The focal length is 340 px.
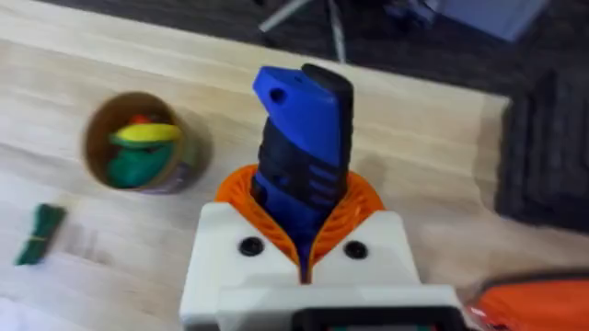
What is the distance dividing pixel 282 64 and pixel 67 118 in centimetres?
37.8

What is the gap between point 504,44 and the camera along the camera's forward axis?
1504mm

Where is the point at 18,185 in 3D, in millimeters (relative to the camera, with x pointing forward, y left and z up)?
(556, 463, -42)

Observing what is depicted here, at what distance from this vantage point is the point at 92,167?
0.45m

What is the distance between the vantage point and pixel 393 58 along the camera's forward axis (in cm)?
152.9

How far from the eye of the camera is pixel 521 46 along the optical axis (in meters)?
1.50

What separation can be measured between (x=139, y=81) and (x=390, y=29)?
4.236ft

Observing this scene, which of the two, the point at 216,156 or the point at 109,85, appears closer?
the point at 216,156

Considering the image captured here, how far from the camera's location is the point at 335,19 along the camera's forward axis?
136.3cm

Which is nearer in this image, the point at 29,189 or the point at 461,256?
the point at 461,256

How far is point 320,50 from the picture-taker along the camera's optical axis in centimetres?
154.6

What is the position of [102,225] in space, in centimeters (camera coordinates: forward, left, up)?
(53.0, 30.9, -10.4)

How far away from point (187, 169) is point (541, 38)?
1.69 metres

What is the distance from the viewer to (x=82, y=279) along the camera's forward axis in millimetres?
516

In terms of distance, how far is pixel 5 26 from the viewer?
619mm

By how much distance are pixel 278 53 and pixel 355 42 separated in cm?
109.7

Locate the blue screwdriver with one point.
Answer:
(302, 146)

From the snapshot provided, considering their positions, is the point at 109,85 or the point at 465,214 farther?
the point at 109,85
